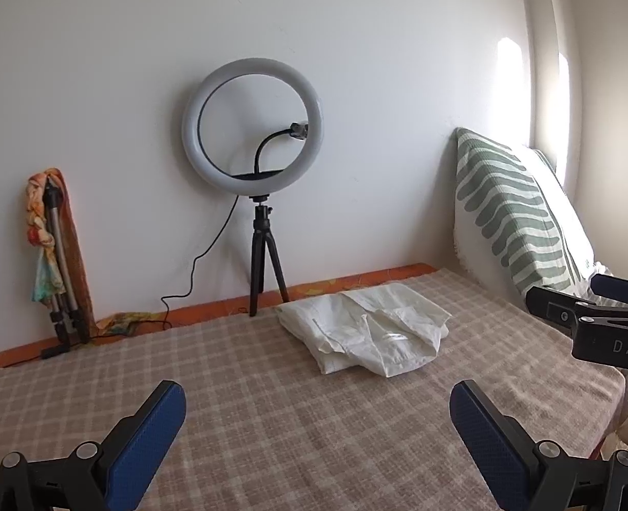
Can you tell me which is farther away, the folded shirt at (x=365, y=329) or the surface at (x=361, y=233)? the surface at (x=361, y=233)
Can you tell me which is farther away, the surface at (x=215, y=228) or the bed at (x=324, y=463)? the surface at (x=215, y=228)
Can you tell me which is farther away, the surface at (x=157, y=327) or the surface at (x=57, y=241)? the surface at (x=157, y=327)
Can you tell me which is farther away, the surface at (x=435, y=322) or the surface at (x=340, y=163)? the surface at (x=340, y=163)
